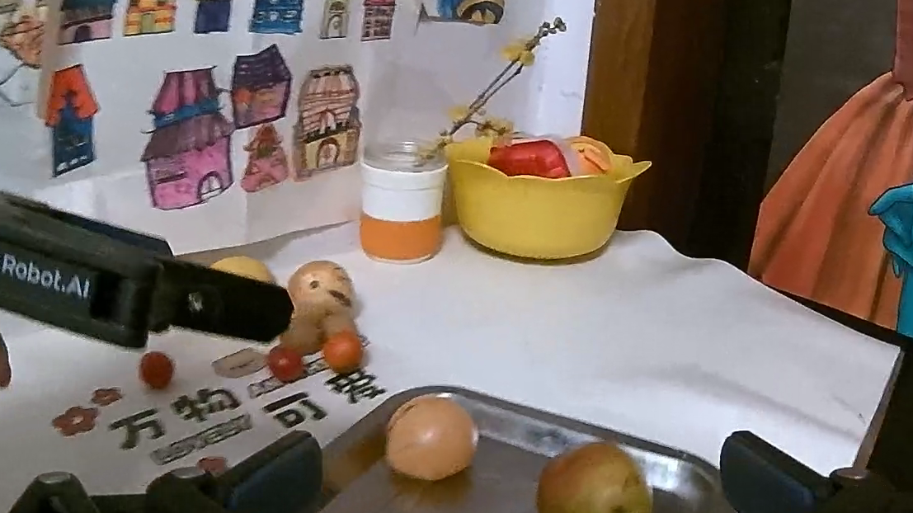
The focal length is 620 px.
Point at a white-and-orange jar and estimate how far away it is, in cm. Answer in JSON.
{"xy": [403, 211], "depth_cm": 57.0}
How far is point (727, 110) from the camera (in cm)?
84.2
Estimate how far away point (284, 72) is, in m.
0.481
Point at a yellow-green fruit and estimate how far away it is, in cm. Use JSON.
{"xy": [595, 500], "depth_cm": 24.9}
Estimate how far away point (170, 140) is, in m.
0.426
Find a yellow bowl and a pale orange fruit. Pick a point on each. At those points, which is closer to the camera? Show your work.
Yellow bowl: pixel (543, 211), depth ≈ 57.6 cm
Pale orange fruit: pixel (430, 438), depth ≈ 30.4 cm
Compare the depths: 30.4 < 57.6
Closer: pale orange fruit
